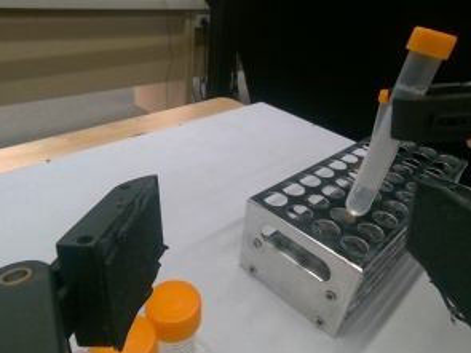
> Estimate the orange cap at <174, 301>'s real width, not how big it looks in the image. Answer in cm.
Roughly 1.9 centimeters
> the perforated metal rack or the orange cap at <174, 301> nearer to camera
The orange cap
